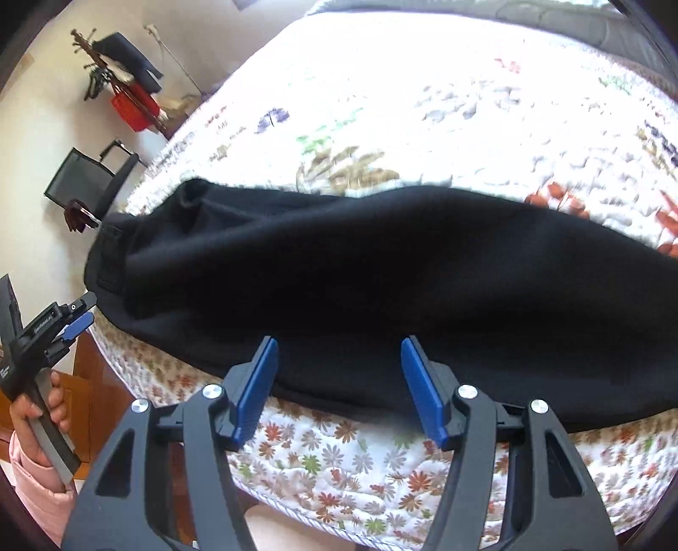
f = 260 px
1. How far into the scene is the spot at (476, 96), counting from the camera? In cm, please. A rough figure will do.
23 centimeters.
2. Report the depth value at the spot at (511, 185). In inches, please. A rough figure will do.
7 inches.
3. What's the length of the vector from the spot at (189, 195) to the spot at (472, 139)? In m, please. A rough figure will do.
0.33 meters.
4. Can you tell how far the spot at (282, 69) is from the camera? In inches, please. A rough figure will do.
21 inches.
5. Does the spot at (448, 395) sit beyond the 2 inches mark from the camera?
Yep.
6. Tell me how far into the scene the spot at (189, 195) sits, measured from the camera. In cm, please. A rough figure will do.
27 centimeters.
